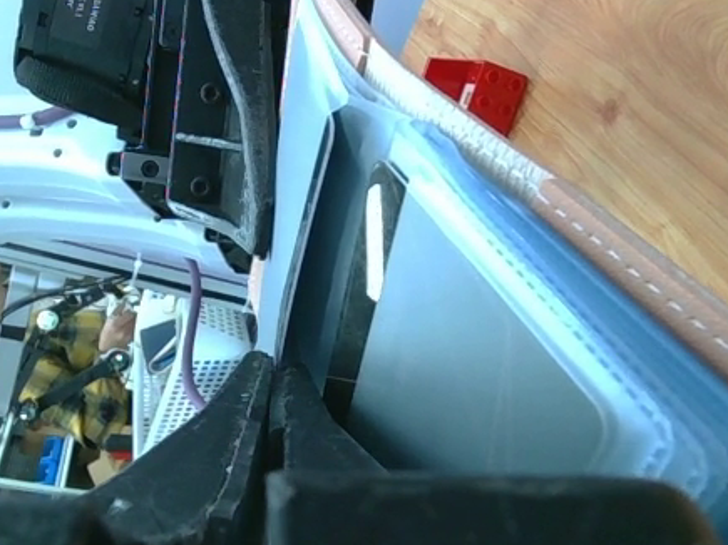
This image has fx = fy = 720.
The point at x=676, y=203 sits 321 millimeters from the camera.
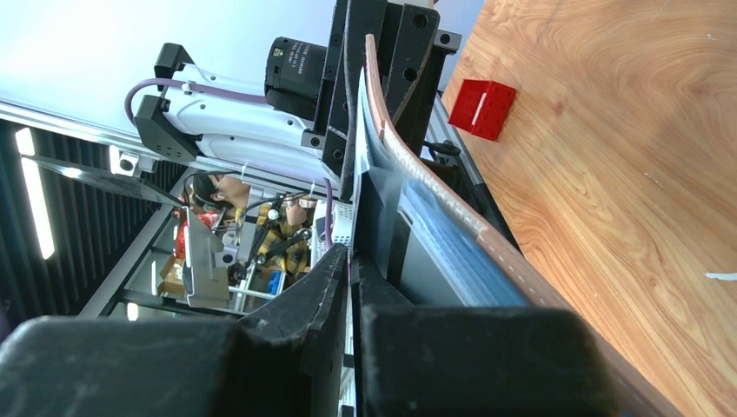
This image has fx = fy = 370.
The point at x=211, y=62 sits 705 millimeters from the camera.
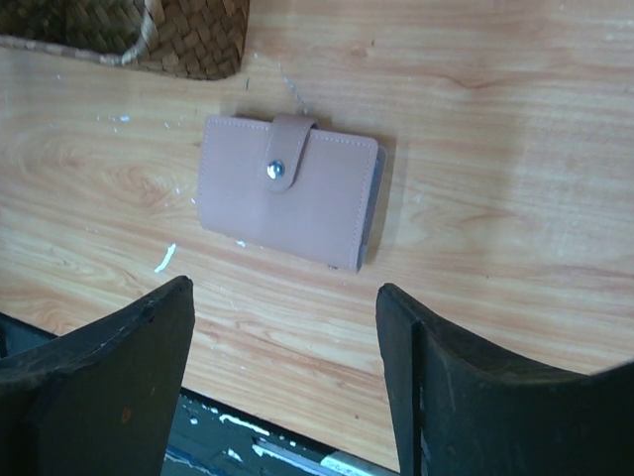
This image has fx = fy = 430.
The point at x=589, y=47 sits 191 millimeters from the camera.
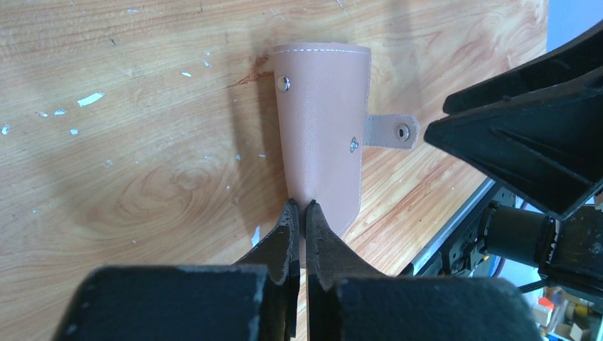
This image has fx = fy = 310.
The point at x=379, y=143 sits 185 millimeters from the camera.
